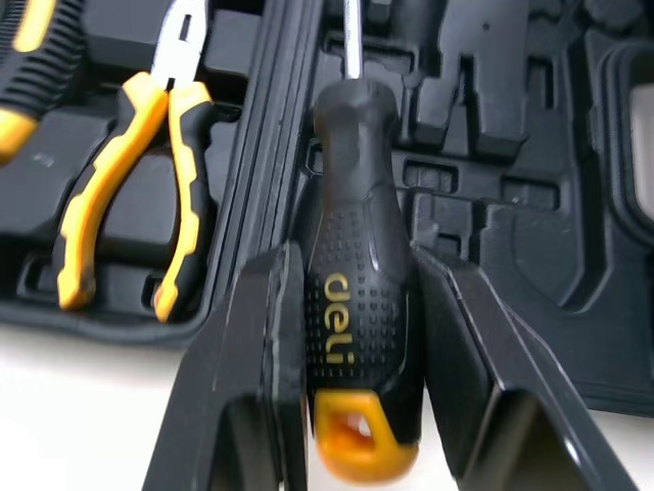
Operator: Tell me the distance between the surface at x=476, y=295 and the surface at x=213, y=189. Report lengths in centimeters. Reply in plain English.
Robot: I'd say 10.5 cm.
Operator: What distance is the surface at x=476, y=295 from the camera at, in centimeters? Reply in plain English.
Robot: Approximately 6.6 cm.
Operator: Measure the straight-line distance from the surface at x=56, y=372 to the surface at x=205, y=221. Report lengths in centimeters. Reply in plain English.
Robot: Roughly 7.5 cm.
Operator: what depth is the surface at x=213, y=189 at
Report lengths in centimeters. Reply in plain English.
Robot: I'd say 14.3 cm.
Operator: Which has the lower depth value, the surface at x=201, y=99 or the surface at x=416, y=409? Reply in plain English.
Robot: the surface at x=416, y=409
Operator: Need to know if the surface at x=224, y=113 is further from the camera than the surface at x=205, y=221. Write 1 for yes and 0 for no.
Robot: 1
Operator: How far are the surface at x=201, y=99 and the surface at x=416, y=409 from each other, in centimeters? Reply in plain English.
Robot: Roughly 13.0 cm in a straight line.
